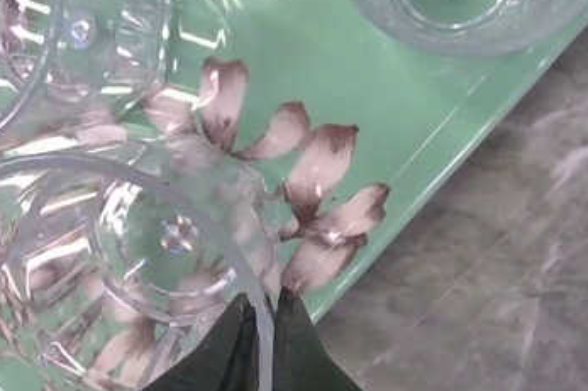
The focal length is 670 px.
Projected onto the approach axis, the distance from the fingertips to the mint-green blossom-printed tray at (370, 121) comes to 86mm.
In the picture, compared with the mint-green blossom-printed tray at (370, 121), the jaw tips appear lower.
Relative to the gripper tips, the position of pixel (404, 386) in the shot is lower.
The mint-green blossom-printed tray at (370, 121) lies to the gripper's right.
